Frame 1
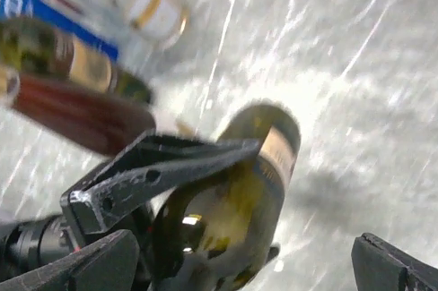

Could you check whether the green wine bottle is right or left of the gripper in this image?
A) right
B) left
B) left

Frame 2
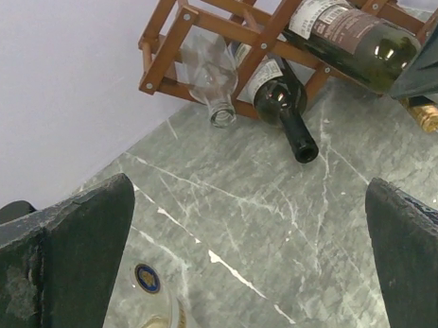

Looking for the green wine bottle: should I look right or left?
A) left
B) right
B) right

